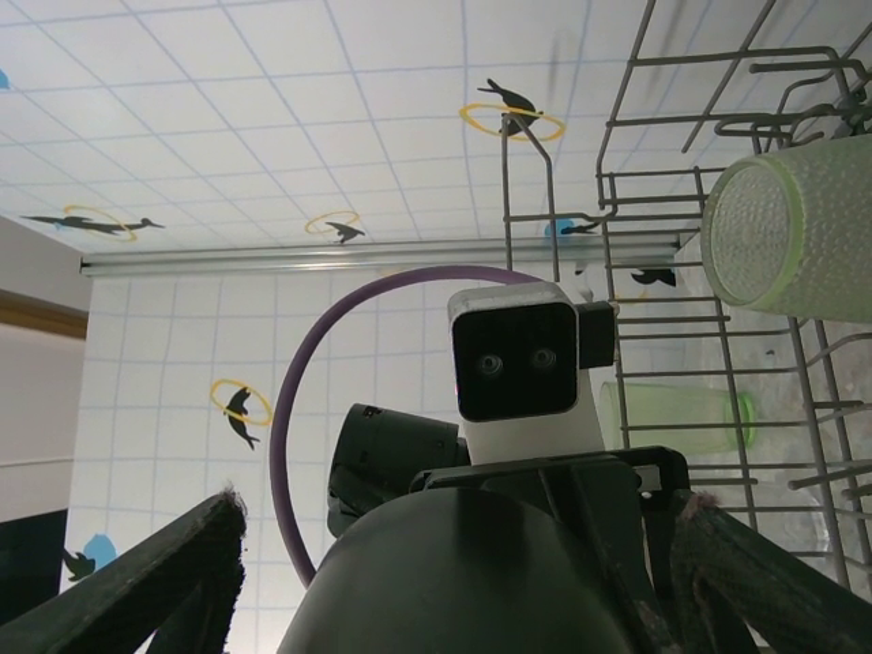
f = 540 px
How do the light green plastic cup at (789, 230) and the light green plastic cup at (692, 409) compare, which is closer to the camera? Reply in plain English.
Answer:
The light green plastic cup at (789, 230) is nearer.
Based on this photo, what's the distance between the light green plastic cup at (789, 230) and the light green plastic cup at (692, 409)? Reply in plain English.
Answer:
Looks like 0.403 m.
